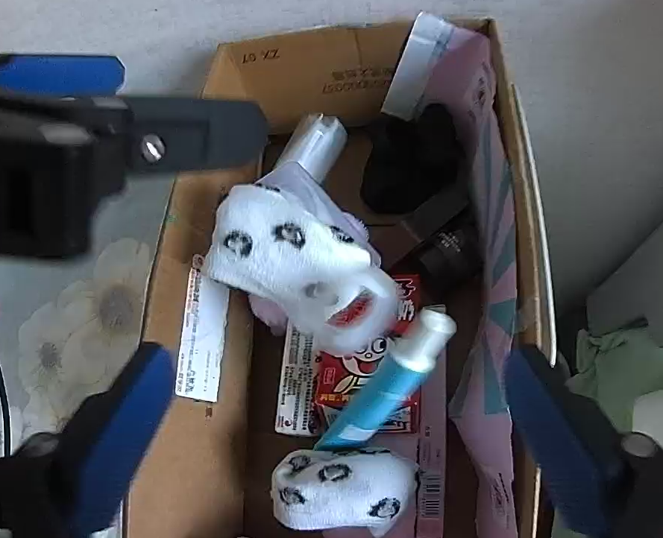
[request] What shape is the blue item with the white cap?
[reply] It is long and roughly cylindrical.
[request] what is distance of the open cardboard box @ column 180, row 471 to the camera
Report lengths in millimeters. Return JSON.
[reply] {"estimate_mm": 202}
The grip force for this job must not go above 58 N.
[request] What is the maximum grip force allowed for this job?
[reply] The maximum grip force is 58 N.
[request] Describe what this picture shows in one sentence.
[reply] A gripper is held over an open cardboard box containing white fabric items with black spots, a blue tube with a white cap, a red package with a cartoon face and other small items.
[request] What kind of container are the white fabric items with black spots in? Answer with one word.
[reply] Box
